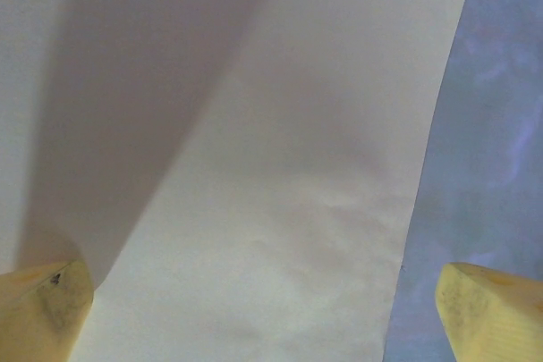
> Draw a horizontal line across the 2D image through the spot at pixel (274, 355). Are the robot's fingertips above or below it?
above
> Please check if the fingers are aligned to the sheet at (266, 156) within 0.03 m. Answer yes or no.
yes
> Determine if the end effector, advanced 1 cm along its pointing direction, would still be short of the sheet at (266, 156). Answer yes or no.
yes
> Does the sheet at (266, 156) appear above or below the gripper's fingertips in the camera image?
above
